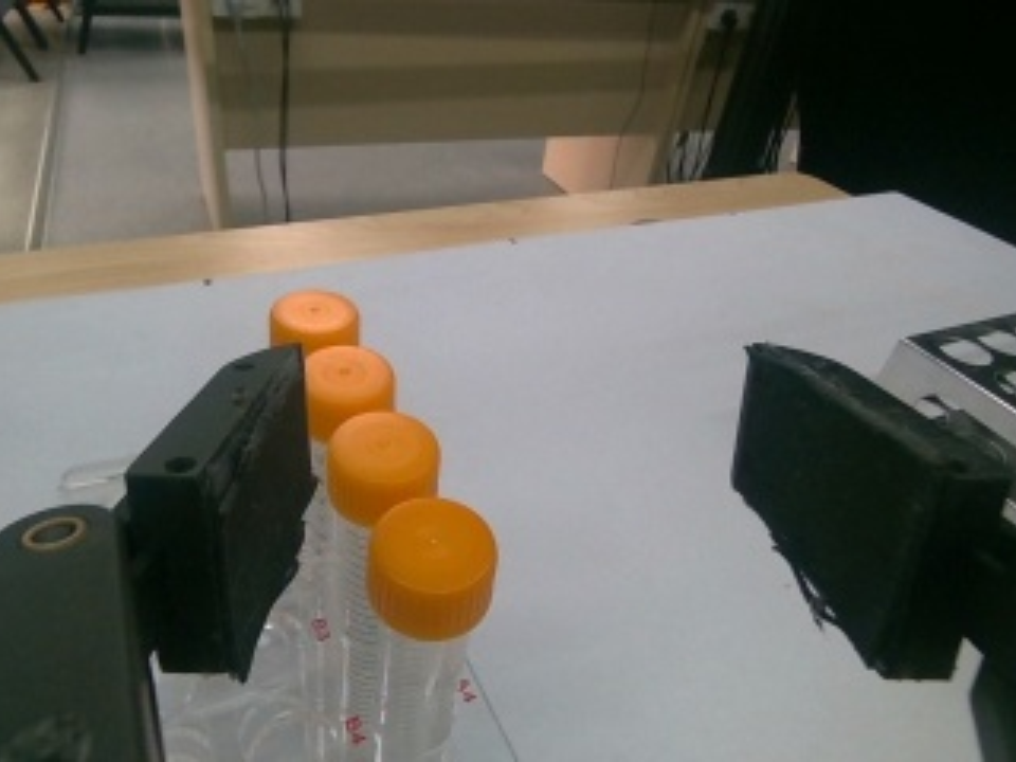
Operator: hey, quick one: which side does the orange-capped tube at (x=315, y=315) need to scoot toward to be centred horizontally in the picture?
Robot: right
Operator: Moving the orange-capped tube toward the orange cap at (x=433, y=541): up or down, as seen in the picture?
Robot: down
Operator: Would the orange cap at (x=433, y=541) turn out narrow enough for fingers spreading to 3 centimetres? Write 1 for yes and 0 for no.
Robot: 1
